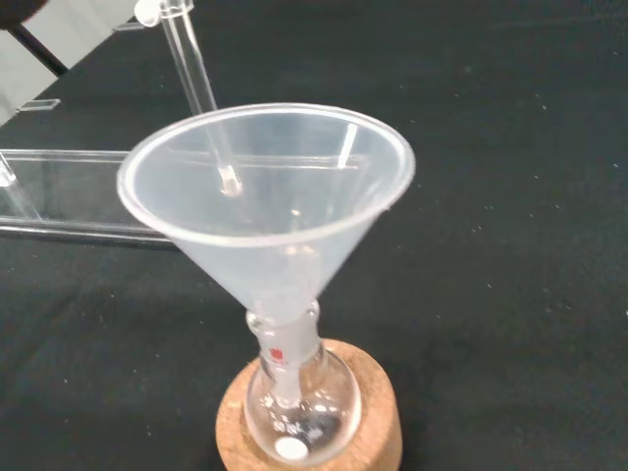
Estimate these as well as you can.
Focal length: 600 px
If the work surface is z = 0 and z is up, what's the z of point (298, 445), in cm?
4.0
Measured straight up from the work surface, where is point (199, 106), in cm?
8.1
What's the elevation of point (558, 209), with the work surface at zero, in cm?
0.0
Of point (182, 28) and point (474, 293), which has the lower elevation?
point (474, 293)
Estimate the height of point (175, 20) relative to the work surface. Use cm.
13.7
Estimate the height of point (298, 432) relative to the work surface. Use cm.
4.4
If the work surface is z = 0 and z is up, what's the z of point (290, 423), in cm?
4.7
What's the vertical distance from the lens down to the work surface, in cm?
24.8
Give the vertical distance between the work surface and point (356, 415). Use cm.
3.4
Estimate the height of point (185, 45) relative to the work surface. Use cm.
12.1
